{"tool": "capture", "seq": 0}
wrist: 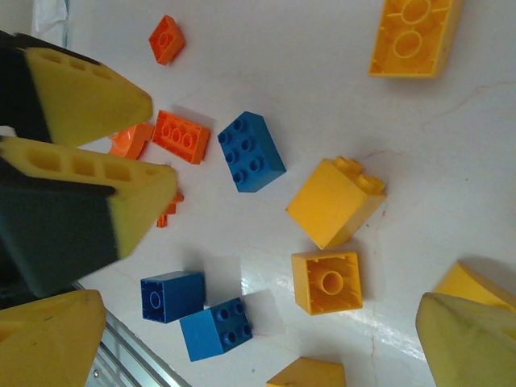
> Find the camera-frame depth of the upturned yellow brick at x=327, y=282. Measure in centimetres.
18.1
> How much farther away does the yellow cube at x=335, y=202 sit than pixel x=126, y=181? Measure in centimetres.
4.1
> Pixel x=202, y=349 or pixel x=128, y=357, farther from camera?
pixel x=128, y=357
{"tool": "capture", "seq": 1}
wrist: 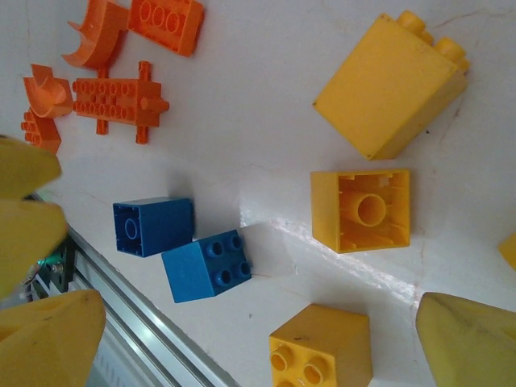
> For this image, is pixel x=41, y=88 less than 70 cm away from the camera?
yes
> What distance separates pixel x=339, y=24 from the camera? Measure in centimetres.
14.4
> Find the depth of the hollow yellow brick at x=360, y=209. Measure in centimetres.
12.8
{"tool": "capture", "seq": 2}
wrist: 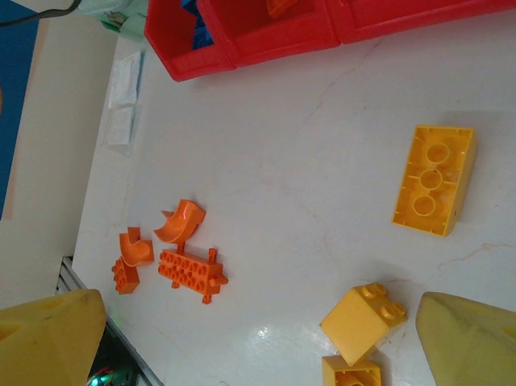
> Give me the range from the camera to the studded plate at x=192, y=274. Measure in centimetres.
34.4
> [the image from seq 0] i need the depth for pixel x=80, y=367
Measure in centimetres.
8.4
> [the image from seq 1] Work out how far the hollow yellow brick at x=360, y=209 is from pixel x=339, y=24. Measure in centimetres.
8.5
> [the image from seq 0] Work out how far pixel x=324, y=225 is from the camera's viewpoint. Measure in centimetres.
16.7
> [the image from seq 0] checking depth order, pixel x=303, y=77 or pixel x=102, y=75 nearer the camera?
pixel x=102, y=75
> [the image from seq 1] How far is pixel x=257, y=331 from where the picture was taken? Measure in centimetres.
19.4
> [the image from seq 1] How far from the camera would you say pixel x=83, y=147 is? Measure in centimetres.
31.5
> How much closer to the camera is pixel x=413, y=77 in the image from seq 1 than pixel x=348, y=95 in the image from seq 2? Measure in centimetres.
15.9
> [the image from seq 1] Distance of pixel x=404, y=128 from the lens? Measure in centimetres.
10.8
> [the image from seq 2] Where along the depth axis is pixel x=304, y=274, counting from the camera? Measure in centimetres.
26.5
